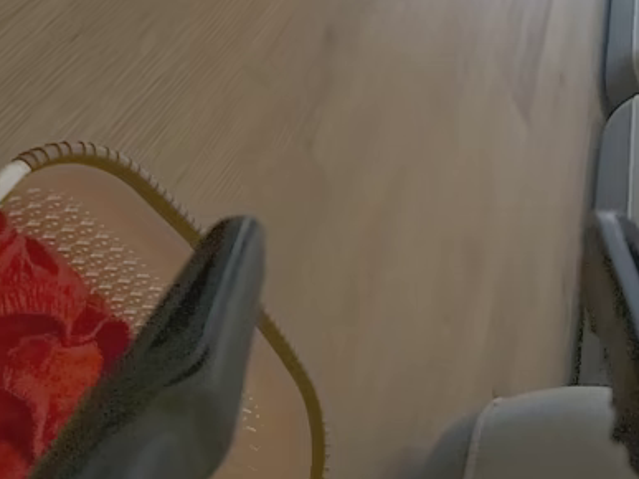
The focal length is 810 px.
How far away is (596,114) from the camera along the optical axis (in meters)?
1.872

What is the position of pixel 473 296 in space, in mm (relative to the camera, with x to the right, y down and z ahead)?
(217, 81, 1155)

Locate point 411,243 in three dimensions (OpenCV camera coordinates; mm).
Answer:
(117, 4, 1043)

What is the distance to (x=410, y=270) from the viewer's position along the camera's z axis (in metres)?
1.023

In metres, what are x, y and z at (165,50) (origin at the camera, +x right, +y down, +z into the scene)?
(-0.140, -0.174, 0.749)

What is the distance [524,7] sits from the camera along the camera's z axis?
159.6 centimetres

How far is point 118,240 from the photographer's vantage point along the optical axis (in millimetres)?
519

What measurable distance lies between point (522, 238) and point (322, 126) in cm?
54.7

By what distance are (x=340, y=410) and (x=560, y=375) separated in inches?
24.93

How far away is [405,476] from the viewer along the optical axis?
3.060ft

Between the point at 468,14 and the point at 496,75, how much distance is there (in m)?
0.122

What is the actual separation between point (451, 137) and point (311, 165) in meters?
0.364

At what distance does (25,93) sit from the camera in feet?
2.060

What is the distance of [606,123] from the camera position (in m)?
1.805

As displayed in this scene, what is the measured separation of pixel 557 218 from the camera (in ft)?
4.908

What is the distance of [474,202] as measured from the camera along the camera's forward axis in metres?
1.215
